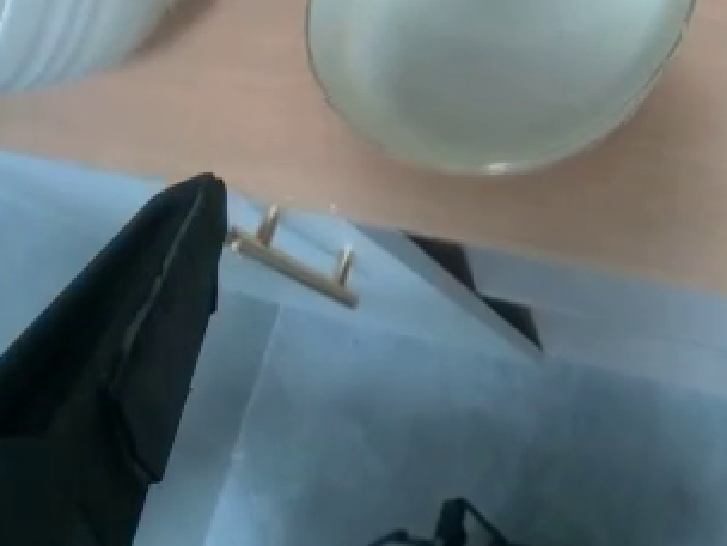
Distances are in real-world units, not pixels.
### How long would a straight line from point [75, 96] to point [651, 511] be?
31.9 inches

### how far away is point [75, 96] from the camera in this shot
15.0 inches

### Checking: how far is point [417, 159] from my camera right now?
11.1 inches

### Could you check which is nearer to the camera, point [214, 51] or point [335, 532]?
point [214, 51]

